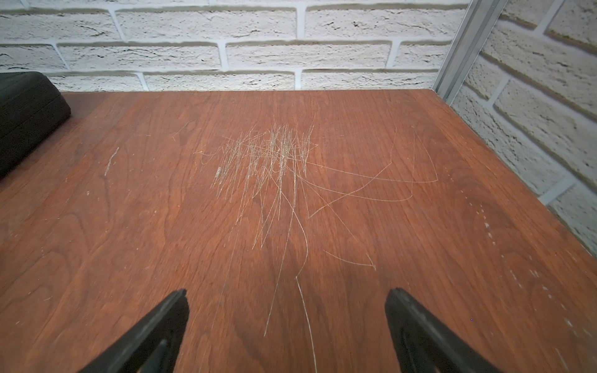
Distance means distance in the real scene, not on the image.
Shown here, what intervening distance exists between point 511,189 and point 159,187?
381 mm

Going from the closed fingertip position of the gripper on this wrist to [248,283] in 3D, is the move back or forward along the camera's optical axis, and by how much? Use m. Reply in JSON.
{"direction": "forward", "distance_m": 0.067}

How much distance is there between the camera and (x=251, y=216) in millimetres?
200

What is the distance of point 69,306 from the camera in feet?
0.51

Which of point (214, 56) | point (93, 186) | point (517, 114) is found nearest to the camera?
point (93, 186)

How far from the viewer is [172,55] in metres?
0.37

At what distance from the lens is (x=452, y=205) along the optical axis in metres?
0.21

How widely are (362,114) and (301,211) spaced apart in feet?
0.63

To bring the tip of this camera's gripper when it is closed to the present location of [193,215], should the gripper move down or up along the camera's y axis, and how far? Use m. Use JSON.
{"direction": "up", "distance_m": 0.021}

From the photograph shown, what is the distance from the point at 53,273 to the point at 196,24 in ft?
1.16

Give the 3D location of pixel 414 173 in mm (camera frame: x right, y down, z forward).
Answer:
(143, -10, 237)

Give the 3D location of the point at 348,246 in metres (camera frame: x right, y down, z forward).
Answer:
(0.052, 0.051, 0.181)

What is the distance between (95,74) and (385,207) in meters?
0.53

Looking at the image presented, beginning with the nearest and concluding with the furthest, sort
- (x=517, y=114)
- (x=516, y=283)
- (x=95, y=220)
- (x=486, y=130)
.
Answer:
(x=516, y=283) < (x=95, y=220) < (x=517, y=114) < (x=486, y=130)

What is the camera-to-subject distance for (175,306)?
0.09 meters

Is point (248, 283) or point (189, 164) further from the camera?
point (189, 164)

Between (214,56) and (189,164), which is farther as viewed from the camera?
(214,56)

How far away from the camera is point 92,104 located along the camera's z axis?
34.1 centimetres

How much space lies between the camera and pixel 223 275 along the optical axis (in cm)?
16.6

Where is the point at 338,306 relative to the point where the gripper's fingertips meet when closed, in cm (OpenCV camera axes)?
(3.6, 3.3, 5.7)

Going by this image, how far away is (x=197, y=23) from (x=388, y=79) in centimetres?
34.5

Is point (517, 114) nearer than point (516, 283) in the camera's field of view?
No

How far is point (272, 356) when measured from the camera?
0.13 metres

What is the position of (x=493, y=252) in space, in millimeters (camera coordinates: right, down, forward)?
(174, 55, 178)

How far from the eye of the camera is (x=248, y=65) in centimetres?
37.9

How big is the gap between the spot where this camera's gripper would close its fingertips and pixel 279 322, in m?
0.07
